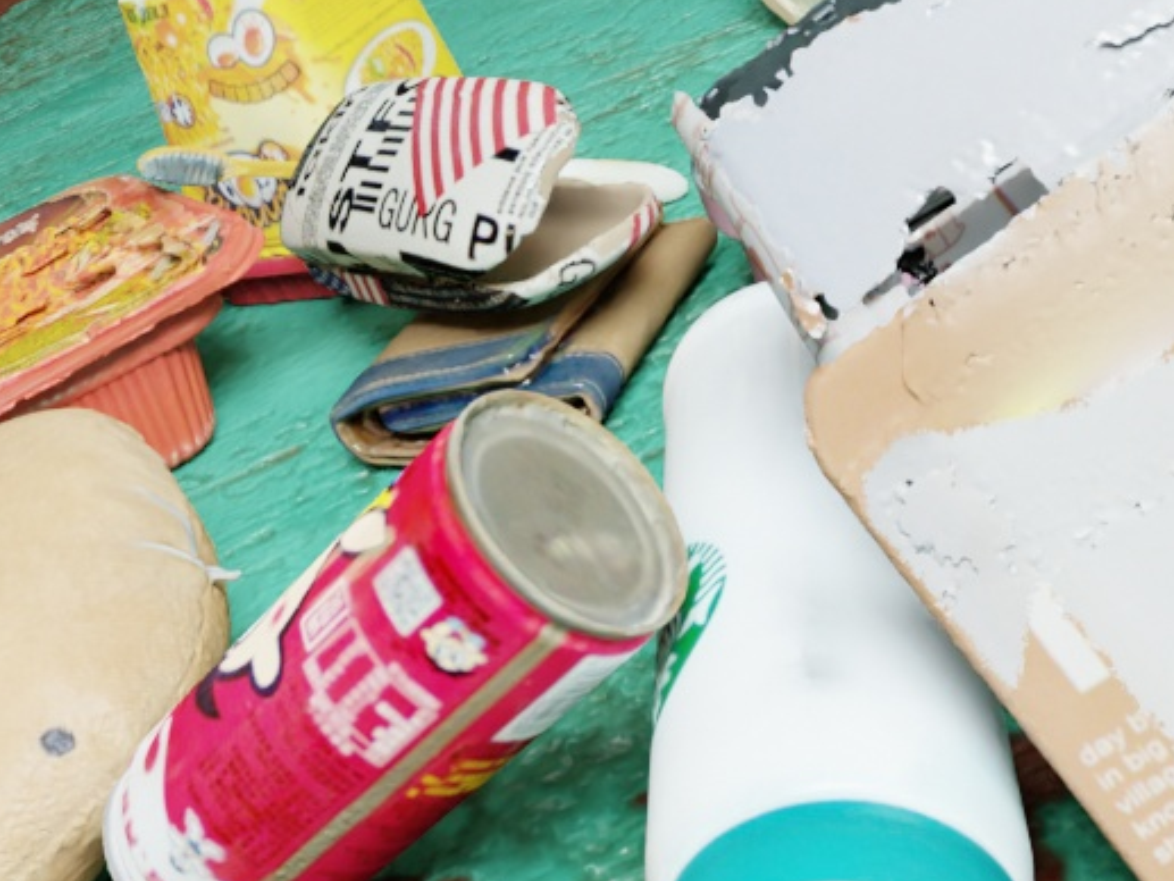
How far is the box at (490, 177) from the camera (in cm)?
64.0
